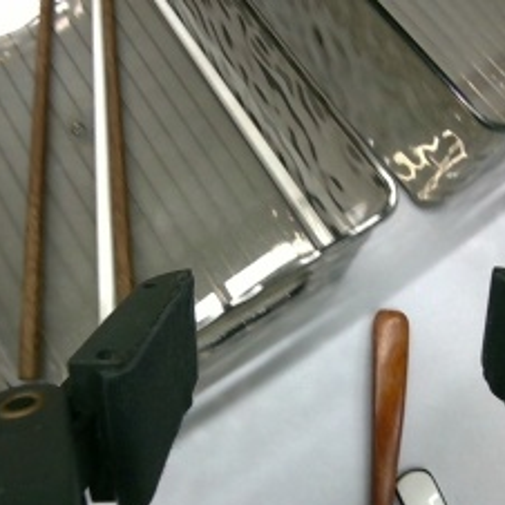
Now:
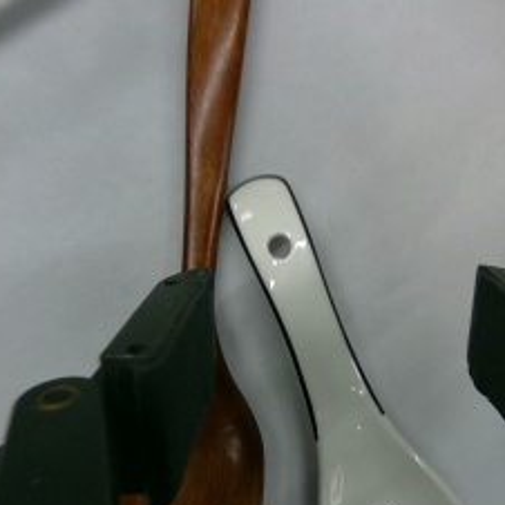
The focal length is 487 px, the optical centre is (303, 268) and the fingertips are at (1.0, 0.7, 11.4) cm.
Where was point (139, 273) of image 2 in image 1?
out of view
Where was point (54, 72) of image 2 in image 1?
[289, 403]
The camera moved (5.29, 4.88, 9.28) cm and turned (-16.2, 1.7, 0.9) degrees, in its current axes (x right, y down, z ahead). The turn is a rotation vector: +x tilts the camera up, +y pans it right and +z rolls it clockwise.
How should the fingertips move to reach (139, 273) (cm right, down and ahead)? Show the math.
In image 1: out of view, so can't triangulate
Depth ~ 12.8 cm
Right of the camera = (x - centre x) * depth / focal length = (139 - 303) * 12.8 / 487 = -4.3 cm
Down from the camera = (y - centre y) * depth / focal length = (273 - 268) * 12.8 / 487 = 0.1 cm
Offset = (right, down, depth) - fingertips = (-4.3, 0.1, 12.8) - (1.0, 0.7, 11.4) = (-5.3, -0.6, 1.4) cm
Between the fingers? no
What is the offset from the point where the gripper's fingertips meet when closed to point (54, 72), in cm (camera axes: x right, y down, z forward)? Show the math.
In image 1: (289, 403)
Lens distortion: small
With the camera's turn undone = (289, 403) rotated by (16.2, -1.7, -0.9) degrees = (276, 262)
Shift in x = 276 - 54 = 222 px
Pixels from centre = 276 - 303 = -27 px
Depth = (focal length * move right - pixels from centre * move ahead) / shift = (487 * 5.29 - (-27) * 9.28) / 222 = (2576.23 - (-250.56)) / 222 = 2826.79 / 222 = 12.7 cm
Right of the camera = (x - centre x) * depth / focal length = (54 - 303) * 12.7 / 487 = -6.5 cm
Down from the camera = (y - centre y) * depth / focal length = (72 - 268) * 12.7 / 487 = -5.1 cm
Offset = (right, down, depth) - fingertips = (-6.5, -5.1, 12.7) - (1.0, 0.7, 11.4) = (-7.5, -5.8, 1.3) cm
Between the fingers? no
